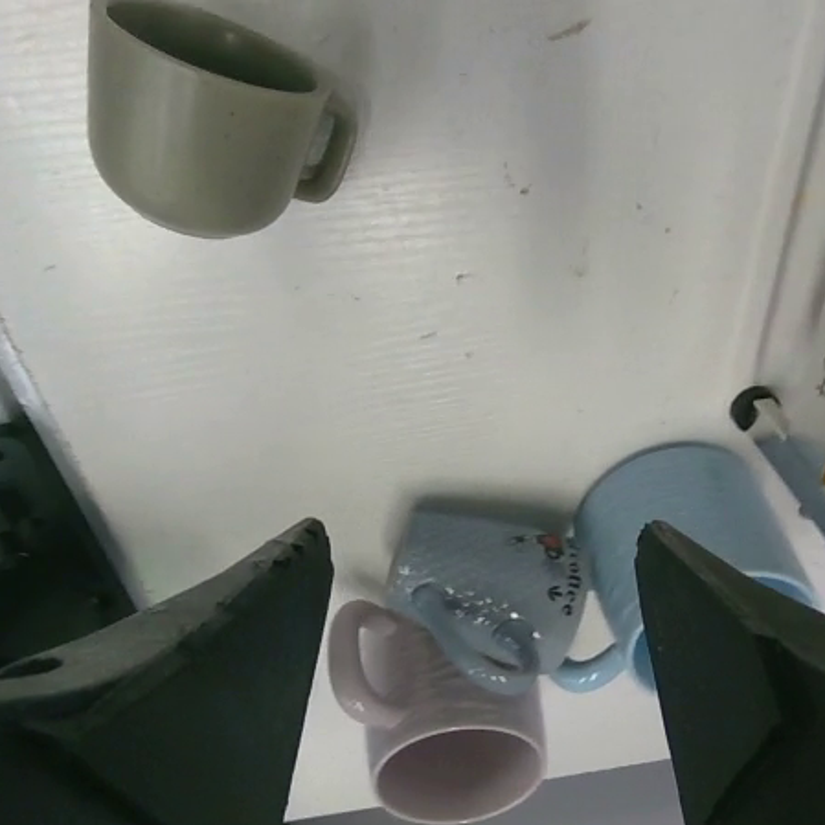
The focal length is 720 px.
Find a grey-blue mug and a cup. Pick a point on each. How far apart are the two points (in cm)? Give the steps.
Grey-blue mug: at (699, 487), depth ≈ 33.6 cm
Cup: at (208, 114), depth ≈ 19.5 cm
Offset in the image plane ≈ 20.7 cm
Depth offset = 33.6 - 19.5 = 14.1 cm
Distance = √(offset in the image plane² + depth offset²) = √(20.7² + 14.1²) = 25.0 cm
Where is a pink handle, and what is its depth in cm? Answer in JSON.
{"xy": [361, 616], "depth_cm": 36.5}
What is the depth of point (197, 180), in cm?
20.8
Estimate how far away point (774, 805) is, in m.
0.078
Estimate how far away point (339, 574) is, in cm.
38.6
